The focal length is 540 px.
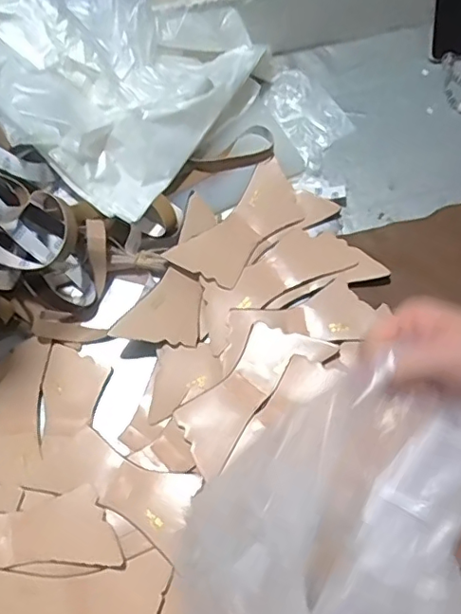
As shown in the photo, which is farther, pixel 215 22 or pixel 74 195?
pixel 215 22

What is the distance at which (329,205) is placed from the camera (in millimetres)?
765

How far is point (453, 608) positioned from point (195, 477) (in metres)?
0.360

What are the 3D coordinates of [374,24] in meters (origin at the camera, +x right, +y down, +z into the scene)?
(0.231, -0.450, 0.887)

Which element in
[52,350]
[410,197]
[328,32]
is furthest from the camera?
[328,32]

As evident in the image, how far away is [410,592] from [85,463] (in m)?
0.436

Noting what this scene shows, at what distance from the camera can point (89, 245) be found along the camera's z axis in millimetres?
701

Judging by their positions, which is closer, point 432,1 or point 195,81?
point 195,81

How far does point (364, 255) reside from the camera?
2.422 feet

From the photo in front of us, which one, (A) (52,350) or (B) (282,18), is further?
(B) (282,18)

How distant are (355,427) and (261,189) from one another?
0.479 m

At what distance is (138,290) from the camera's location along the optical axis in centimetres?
74.4

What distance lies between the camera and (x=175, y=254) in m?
0.711

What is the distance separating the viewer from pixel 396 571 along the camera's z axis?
1.006 feet

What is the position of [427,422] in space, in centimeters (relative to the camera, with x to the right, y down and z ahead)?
(13.1, 7.7, 34.6)

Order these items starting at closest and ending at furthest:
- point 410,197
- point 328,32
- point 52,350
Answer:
point 52,350 → point 410,197 → point 328,32

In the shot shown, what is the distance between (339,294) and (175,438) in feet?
0.933

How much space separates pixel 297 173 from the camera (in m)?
0.795

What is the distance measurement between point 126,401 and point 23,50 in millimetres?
456

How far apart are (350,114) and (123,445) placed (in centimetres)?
60.1

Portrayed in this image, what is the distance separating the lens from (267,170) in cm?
76.7

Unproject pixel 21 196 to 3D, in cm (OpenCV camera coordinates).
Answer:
(-24.6, -12.9, 65.7)

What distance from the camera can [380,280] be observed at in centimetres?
72.3
